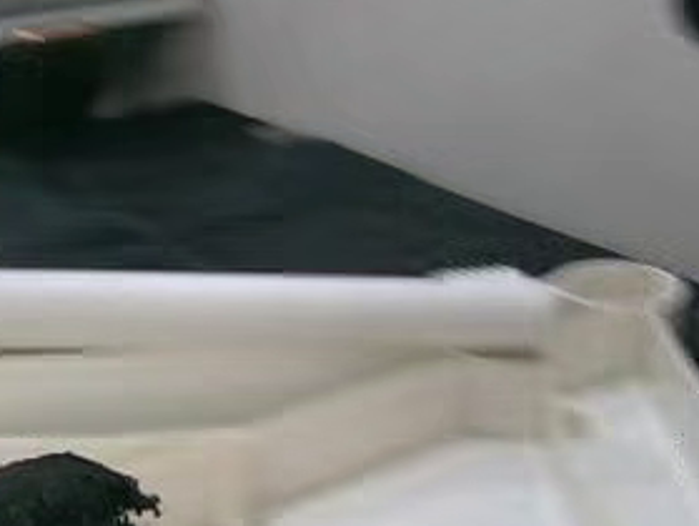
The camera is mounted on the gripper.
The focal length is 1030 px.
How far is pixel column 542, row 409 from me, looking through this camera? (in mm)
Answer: 371 millimeters
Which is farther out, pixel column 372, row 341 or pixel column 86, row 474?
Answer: pixel column 372, row 341
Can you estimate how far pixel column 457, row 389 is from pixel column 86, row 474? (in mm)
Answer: 281 millimeters
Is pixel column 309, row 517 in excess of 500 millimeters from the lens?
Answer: no
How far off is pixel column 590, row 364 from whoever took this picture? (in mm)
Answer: 381 millimeters
